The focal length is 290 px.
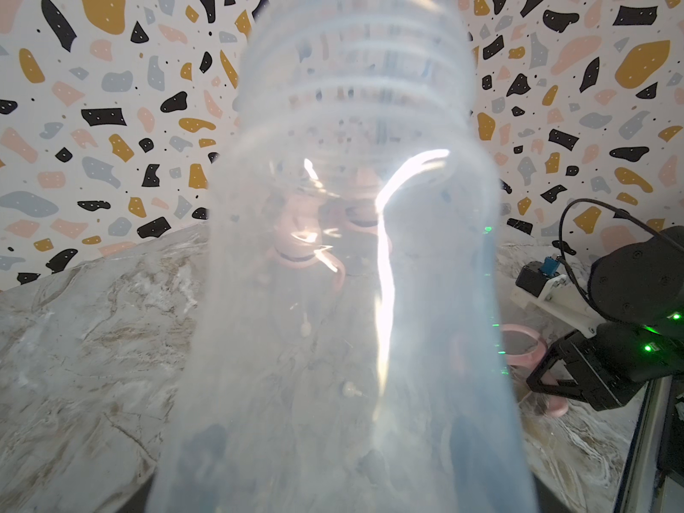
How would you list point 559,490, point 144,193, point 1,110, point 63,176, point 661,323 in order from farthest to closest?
point 144,193
point 63,176
point 1,110
point 559,490
point 661,323

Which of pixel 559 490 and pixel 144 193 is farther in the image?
pixel 144 193

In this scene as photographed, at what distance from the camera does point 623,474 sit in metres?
0.33

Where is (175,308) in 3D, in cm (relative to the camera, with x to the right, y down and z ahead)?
(-25.5, 7.4, 42.4)

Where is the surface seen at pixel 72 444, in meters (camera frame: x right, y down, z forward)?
(-0.283, 0.184, 0.281)

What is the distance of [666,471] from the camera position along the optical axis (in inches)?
13.05

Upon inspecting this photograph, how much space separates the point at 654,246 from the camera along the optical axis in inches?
9.18

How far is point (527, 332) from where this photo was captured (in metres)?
0.43

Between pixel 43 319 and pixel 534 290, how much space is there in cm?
65.5

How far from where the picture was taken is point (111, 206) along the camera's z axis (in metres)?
0.49

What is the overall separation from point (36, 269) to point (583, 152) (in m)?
1.03

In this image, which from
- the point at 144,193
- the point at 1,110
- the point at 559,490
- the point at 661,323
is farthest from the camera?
the point at 144,193

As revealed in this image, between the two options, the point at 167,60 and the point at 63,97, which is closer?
the point at 63,97

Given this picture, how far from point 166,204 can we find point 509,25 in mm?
776

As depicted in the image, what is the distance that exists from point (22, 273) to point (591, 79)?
1.05m

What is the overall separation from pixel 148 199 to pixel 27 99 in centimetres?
19.1

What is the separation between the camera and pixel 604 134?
1.907ft

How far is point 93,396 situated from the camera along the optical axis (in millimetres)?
318

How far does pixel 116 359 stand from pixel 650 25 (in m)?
0.94

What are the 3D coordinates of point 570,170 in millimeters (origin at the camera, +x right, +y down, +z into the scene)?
(483, -170, 634)

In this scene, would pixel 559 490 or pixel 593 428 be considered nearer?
pixel 559 490

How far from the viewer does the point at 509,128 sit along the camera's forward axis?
0.68 meters

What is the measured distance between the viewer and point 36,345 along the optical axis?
1.168 feet
